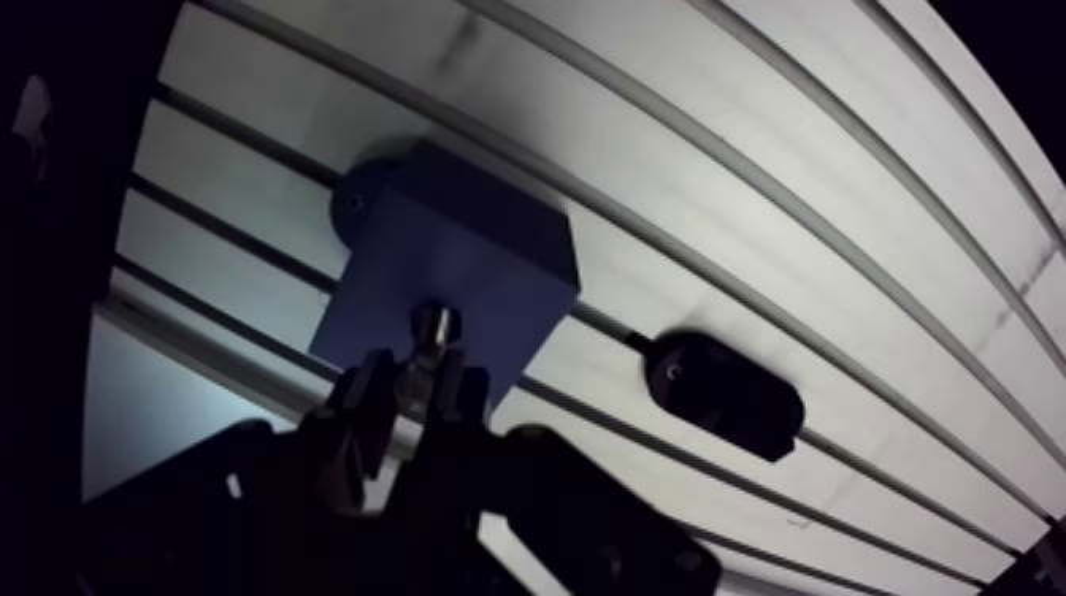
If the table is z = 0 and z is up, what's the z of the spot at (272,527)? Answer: It's 191 millimetres up.
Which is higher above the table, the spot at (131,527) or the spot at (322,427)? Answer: The spot at (131,527) is higher.
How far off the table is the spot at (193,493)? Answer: It's 177 millimetres up.
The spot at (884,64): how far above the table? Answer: Its height is 0 millimetres.
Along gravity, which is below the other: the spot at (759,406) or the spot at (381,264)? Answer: It's the spot at (759,406).
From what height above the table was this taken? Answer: It's 253 millimetres up.
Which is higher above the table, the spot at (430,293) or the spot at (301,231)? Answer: It's the spot at (430,293).
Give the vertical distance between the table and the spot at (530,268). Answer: Its height is 70 millimetres.
